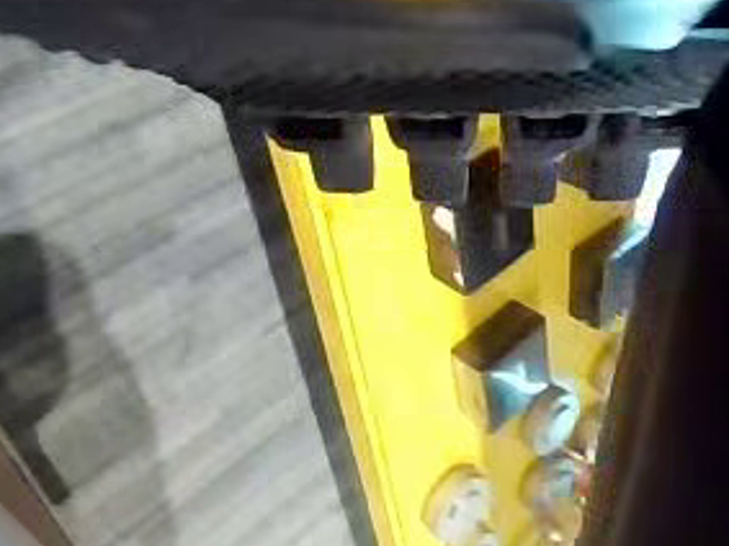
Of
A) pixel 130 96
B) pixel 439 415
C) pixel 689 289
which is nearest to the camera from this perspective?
pixel 689 289

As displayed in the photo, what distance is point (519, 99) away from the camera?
0.261 feet

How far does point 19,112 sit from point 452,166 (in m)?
0.694

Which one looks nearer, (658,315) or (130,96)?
(658,315)

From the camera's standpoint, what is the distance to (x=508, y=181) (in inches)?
6.50

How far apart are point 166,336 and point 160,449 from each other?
158 millimetres

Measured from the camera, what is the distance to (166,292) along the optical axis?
924 millimetres

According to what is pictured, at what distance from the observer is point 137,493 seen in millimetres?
1016

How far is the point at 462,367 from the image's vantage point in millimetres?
898

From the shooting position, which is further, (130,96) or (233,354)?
(233,354)

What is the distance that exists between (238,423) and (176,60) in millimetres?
1041

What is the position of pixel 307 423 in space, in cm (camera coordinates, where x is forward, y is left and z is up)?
(116.0, 7.8, -22.5)

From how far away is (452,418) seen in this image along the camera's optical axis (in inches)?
37.73

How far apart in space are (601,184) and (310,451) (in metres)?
1.091

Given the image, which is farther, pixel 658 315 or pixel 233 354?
pixel 233 354

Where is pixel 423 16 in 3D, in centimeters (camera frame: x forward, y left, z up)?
(5.6, -0.4, 1.8)

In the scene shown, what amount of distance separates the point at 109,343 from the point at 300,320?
25.1cm

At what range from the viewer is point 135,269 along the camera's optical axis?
88.8cm

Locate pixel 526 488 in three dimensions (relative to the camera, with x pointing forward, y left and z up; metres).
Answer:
(1.151, -0.243, -0.329)

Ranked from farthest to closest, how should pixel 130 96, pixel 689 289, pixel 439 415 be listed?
pixel 439 415 → pixel 130 96 → pixel 689 289

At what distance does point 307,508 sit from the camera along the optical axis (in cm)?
124.2

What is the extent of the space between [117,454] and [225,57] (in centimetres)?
97.3

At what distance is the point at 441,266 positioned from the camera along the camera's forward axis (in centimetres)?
79.0
